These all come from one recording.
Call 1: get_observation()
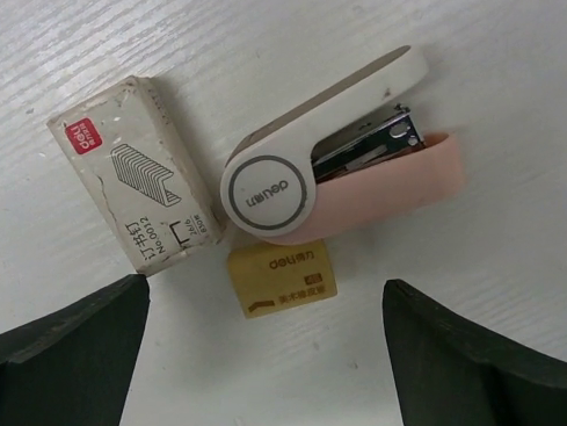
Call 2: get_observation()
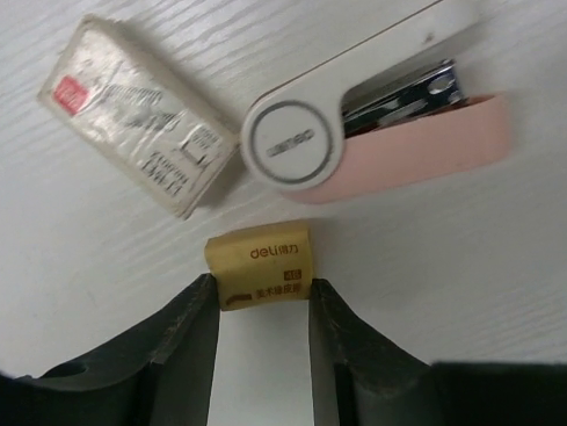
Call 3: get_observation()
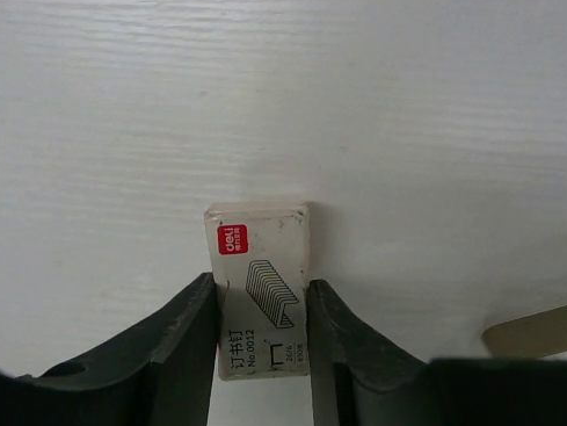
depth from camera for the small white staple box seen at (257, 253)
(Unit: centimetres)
~13.3 centimetres
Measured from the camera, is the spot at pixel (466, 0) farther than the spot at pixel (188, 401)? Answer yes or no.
yes
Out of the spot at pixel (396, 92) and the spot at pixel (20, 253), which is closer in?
the spot at pixel (396, 92)
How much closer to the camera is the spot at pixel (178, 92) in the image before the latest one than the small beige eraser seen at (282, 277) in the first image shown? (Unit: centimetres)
2.1 centimetres
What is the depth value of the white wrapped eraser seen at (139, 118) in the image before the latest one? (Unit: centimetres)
~12.8 centimetres
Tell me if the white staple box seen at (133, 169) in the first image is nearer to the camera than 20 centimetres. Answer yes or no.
yes
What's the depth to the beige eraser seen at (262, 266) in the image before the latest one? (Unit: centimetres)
~14.0 centimetres
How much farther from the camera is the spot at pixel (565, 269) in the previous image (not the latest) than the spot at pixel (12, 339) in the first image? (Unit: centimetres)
4.9 centimetres
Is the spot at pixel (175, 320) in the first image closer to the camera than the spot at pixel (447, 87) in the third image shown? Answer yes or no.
no
